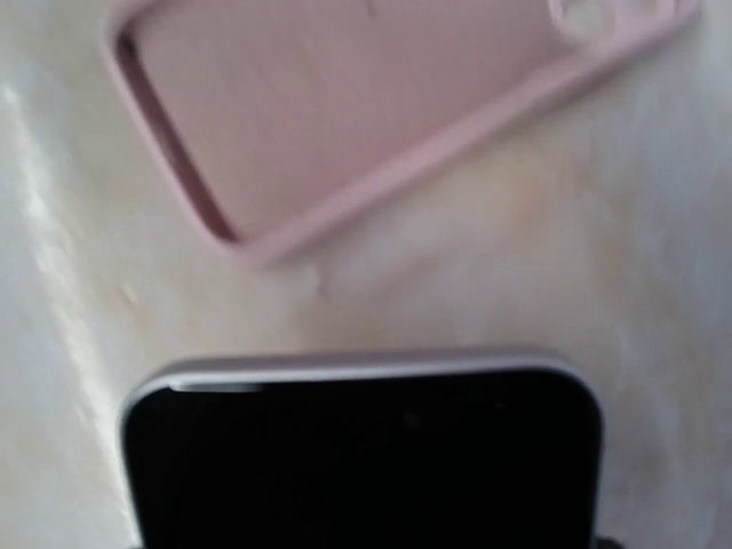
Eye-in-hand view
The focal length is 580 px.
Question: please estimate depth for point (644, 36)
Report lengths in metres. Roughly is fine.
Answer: 0.15 m

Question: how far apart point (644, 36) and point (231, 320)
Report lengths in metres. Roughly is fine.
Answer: 0.14 m

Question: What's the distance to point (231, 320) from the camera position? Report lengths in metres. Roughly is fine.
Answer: 0.14 m

